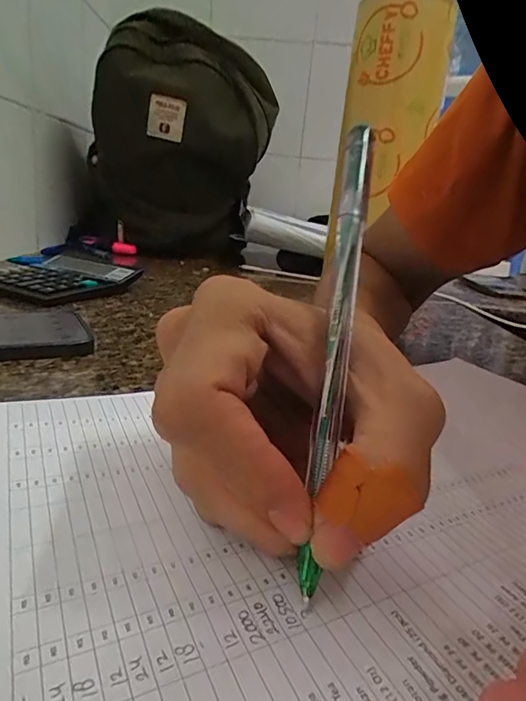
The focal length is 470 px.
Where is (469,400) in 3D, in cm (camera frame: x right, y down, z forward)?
(13.8, 3.3, 31.4)

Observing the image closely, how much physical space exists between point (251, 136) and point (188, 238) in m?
0.196

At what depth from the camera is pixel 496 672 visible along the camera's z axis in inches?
4.31

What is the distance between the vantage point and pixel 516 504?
173mm

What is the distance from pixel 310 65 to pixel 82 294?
730 mm

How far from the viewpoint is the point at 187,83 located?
0.680m

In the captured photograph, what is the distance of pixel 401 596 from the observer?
5.05 inches

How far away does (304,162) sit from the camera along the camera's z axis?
99.1 cm

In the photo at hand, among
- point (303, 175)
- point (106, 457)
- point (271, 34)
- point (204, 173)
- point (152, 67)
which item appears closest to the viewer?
point (106, 457)

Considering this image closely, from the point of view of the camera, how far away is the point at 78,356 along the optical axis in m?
0.306

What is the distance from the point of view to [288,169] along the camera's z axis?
974 millimetres

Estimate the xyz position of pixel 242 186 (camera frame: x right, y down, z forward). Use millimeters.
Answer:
(-35, -287, 818)

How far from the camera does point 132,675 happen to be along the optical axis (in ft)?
0.327

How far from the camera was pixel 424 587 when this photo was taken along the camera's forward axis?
5.20 inches

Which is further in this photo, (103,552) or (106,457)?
(106,457)

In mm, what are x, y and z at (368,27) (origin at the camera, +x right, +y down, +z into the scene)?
(107, -329, 477)

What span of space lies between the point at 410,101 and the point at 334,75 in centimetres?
57.4

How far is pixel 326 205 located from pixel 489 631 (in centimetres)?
102.7

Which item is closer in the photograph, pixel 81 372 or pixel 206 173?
pixel 81 372

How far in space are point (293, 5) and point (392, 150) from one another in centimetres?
60.7

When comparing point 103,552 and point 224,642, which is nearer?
point 224,642

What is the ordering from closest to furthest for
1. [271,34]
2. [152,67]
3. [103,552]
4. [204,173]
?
[103,552], [152,67], [204,173], [271,34]

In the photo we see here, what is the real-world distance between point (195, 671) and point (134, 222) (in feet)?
2.580
